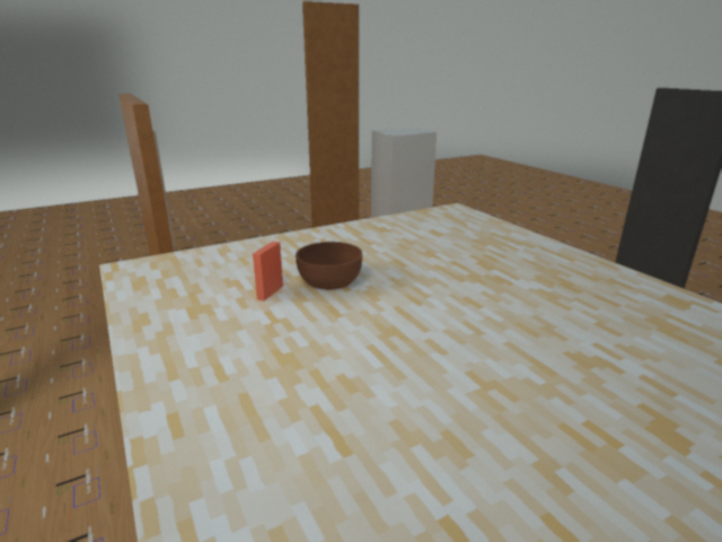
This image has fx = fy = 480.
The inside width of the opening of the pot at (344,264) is 0.11 m.
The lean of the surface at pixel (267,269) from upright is 0 degrees.
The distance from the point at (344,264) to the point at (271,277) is 0.12 m.
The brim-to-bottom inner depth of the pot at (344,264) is 0.05 m.
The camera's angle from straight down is 66 degrees.
